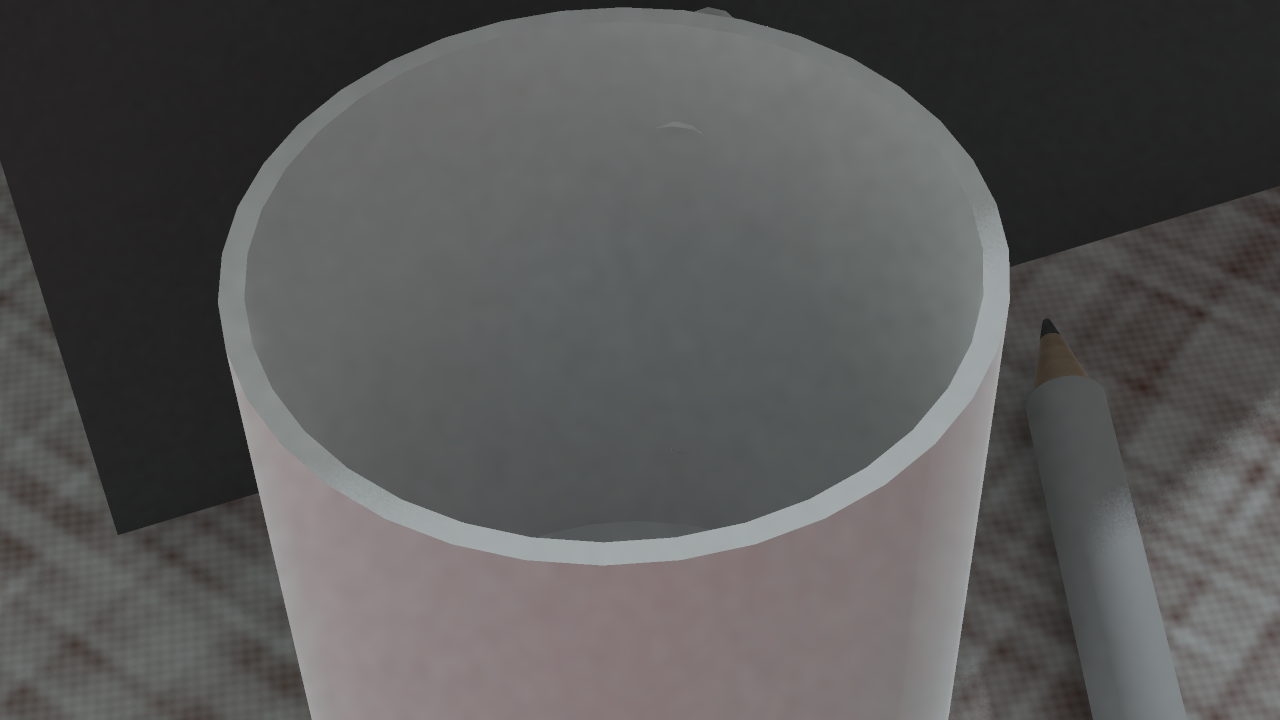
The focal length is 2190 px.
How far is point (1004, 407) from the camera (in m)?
0.38
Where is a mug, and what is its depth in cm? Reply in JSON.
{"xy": [620, 378], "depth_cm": 33.4}
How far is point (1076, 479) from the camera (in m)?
0.35
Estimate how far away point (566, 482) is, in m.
0.35
